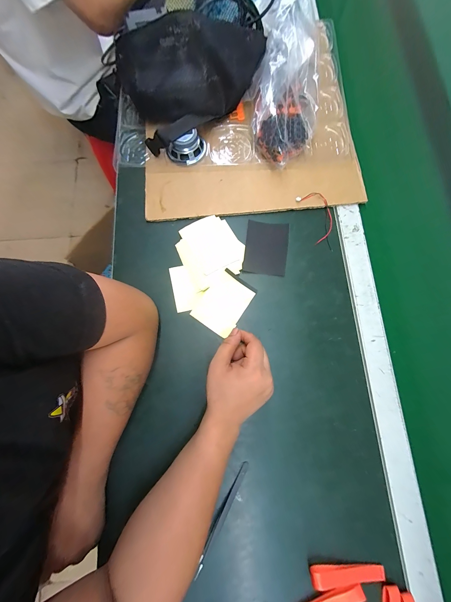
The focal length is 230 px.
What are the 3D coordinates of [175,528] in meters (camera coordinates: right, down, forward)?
(-0.055, 0.252, 0.250)

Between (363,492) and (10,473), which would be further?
(363,492)

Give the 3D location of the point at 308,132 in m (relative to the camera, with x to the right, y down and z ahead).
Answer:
(0.149, -0.304, 0.418)

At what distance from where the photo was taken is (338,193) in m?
0.410

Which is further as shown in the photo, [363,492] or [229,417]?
[363,492]

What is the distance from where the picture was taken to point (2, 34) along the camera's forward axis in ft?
1.795

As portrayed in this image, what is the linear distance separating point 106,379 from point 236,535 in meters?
0.271

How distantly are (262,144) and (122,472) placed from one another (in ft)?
1.899

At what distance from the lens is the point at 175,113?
43.0 cm

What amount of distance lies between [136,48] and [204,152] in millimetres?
173

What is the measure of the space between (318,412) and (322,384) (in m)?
0.042

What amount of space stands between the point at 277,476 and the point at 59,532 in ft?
0.890

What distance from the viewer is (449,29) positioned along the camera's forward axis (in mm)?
871

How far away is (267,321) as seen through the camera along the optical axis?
14.55 inches

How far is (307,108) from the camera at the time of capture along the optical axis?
1.373 feet

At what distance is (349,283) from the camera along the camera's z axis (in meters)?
0.381

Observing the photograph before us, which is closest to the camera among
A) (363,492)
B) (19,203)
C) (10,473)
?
(10,473)

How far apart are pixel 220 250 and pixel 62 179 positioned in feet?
4.746

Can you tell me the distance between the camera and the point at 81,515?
0.892 feet

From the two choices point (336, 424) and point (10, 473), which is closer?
point (10, 473)

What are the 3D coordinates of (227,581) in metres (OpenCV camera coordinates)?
(0.002, 0.360, 0.289)

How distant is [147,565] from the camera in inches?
9.38

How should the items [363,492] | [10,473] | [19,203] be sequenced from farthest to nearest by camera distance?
1. [19,203]
2. [363,492]
3. [10,473]
